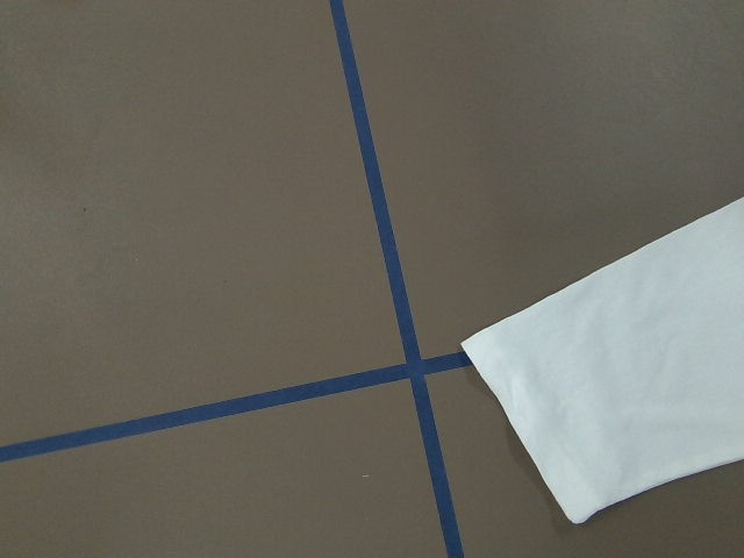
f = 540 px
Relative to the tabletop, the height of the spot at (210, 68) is 0 millimeters.
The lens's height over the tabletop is 358 millimeters.
